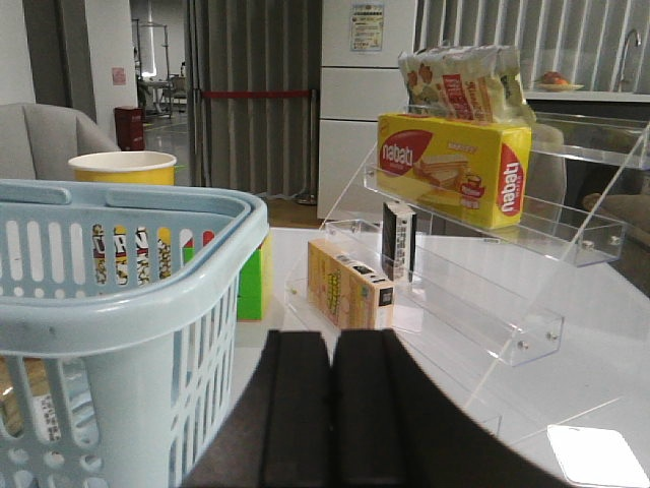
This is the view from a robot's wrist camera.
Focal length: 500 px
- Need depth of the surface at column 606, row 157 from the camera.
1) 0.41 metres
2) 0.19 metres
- 1)
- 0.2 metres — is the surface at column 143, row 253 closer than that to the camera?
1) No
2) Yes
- 1)
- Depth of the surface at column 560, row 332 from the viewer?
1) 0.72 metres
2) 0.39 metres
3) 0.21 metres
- 2)
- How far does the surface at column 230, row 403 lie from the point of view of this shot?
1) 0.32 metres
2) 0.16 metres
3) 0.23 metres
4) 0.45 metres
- 4)
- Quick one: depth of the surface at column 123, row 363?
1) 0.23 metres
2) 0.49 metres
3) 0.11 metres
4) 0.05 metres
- 1)
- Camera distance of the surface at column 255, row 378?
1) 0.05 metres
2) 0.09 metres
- 2)
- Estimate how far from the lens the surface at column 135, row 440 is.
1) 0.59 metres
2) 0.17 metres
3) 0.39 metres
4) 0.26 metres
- 4)
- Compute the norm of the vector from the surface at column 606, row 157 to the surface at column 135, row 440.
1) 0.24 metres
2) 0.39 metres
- 2)
